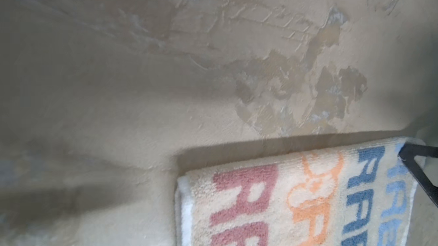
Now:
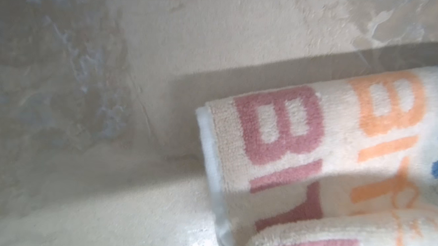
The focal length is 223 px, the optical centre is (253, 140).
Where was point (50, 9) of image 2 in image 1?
out of view
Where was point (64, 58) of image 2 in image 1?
out of view
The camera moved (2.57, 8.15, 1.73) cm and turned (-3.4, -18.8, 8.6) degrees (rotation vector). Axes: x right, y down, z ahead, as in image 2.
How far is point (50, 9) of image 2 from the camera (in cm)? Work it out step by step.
In image 1: out of view, so can't triangulate
Depth by eye ≈ 10.1 cm
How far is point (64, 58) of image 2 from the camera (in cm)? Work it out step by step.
In image 1: out of view, so can't triangulate
Depth by eye ≈ 10.5 cm
